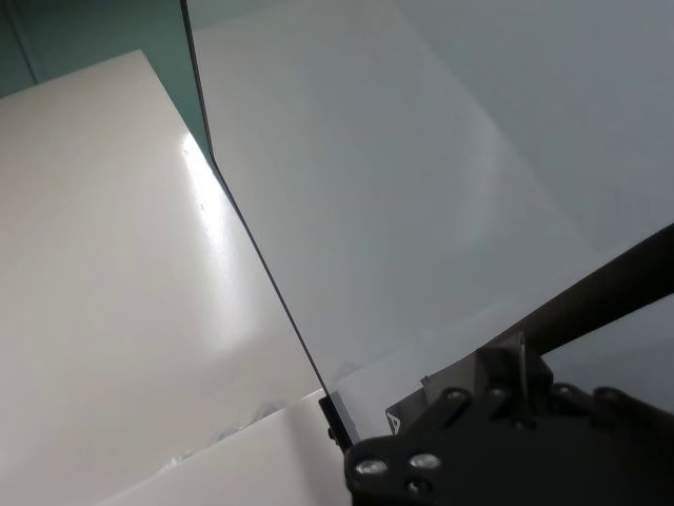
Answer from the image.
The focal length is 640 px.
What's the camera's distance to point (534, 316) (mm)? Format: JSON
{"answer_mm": 243}
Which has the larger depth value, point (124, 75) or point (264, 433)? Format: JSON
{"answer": "point (124, 75)"}
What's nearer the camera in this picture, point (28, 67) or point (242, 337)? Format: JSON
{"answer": "point (242, 337)"}
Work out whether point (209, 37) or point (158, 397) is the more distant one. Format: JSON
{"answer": "point (158, 397)"}
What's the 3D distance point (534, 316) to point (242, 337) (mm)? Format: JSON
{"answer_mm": 1057}
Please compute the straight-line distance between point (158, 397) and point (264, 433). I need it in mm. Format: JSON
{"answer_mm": 252}
